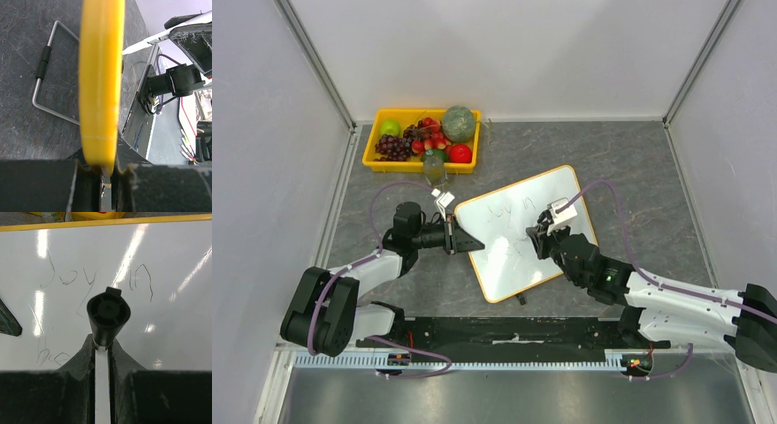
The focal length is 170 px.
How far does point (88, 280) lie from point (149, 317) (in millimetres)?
82

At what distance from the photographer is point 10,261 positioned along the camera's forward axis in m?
0.215

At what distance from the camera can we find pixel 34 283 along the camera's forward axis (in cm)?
21.4

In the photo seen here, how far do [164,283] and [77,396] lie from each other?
163 millimetres

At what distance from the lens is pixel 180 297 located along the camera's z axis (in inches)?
7.24

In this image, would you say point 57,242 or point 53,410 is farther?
point 57,242

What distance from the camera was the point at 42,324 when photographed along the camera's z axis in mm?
219

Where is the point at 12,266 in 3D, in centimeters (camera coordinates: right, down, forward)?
(-11.9, -6.5, 21.6)

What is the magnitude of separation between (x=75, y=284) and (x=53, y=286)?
2.8cm

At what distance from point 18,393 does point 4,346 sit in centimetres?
24.0

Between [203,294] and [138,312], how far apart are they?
0.227 feet

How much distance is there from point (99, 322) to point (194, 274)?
154 mm

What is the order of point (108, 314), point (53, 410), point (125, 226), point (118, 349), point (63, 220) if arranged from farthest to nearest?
1. point (63, 220)
2. point (125, 226)
3. point (118, 349)
4. point (108, 314)
5. point (53, 410)

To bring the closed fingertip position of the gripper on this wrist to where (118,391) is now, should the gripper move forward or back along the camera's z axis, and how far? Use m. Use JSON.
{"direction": "back", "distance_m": 0.091}

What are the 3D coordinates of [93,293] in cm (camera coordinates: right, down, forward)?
(-1.5, -2.9, 20.1)

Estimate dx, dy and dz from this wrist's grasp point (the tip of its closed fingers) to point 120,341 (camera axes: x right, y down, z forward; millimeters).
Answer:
(20, 9, 54)

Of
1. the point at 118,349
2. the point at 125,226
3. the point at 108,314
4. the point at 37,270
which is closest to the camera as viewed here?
the point at 108,314

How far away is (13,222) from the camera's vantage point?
534 millimetres

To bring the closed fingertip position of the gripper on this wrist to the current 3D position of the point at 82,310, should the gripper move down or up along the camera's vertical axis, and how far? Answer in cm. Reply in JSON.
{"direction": "up", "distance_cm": 2.7}

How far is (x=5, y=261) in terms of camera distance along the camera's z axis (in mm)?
216

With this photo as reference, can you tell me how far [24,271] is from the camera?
214 mm

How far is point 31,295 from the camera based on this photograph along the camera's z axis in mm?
217

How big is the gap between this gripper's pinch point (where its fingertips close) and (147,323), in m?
0.068

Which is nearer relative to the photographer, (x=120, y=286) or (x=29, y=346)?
(x=120, y=286)

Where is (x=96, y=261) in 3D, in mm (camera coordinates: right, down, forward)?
(-11, -64, 195)

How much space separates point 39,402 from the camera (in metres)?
0.031

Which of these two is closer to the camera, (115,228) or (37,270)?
(115,228)
